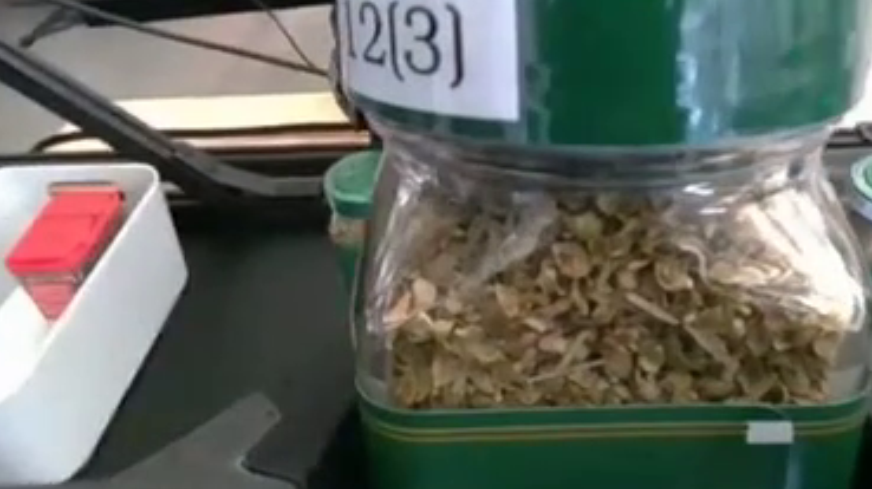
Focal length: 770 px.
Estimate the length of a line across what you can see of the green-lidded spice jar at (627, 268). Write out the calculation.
Actual size ≈ 4.7 cm
Edges: (365, 268), (866, 268)
Size in the image = 866 - 365 = 501 px
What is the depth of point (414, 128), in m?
0.065
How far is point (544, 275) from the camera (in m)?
0.066
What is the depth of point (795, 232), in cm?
6.7
